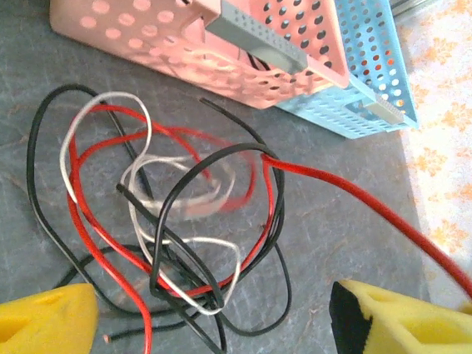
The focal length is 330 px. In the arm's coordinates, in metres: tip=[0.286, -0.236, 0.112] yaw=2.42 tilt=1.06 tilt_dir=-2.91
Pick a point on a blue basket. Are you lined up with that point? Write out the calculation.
Blue basket: pixel (348, 112)
Going straight down, the gripper lands at: (68, 296)
Gap right in the picture ≈ 0.247 m
Gap up in the picture ≈ 0.180 m
Picture right, in the arm's axes = (cos(yaw), sin(yaw)) = (cos(2.42), sin(2.42)) = (-0.751, 0.661)
Picture up, in the arm's axes = (-sin(yaw), cos(yaw)) = (-0.661, -0.751)
Move = gap right × picture right + gap up × picture up = 0.247 × (-0.751, 0.661) + 0.180 × (-0.661, -0.751) = (-0.304, 0.028) m
Target = tip + move = (0.286, -0.236) + (-0.304, 0.028) = (-0.018, -0.208) m
Length of the move = √((-0.304)² + 0.028²) = 0.305 m
Lined up (within 0.02 m)? 0.305 ≥ 0.02, so no
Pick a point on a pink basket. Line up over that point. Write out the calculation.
Pink basket: pixel (150, 22)
Going straight down, the gripper lands at: (68, 296)
Gap right in the picture ≈ 0.004 m
Gap up in the picture ≈ 0.139 m
Picture right, in the arm's axes = (cos(yaw), sin(yaw)) = (cos(2.42), sin(2.42)) = (-0.751, 0.661)
Picture up, in the arm's axes = (-sin(yaw), cos(yaw)) = (-0.661, -0.751)
Move = gap right × picture right + gap up × picture up = 0.004 × (-0.751, 0.661) + 0.139 × (-0.661, -0.751) = (-0.095, -0.102) m
Target = tip + move = (0.286, -0.236) + (-0.095, -0.102) = (0.191, -0.338) m
Length of the move = √((-0.095)² + (-0.102)²) = 0.139 m
Lined up before moving (within 0.02 m)? 0.139 ≥ 0.02, so no
